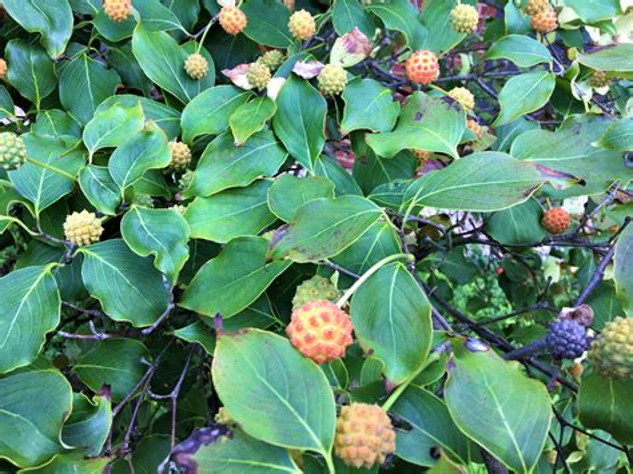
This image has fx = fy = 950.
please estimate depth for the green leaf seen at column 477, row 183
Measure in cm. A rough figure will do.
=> Depth: 37 centimeters.
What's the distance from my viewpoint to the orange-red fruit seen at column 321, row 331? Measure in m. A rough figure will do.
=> Around 0.32 meters.
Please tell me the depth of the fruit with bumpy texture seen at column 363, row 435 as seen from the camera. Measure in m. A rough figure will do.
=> I'd estimate 0.31 meters.
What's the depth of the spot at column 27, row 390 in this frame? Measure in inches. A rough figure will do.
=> Close to 15 inches.
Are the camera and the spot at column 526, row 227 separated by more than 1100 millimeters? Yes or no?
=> No.
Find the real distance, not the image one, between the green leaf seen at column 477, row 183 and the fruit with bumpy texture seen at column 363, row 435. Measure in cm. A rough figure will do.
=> It's about 12 centimeters.
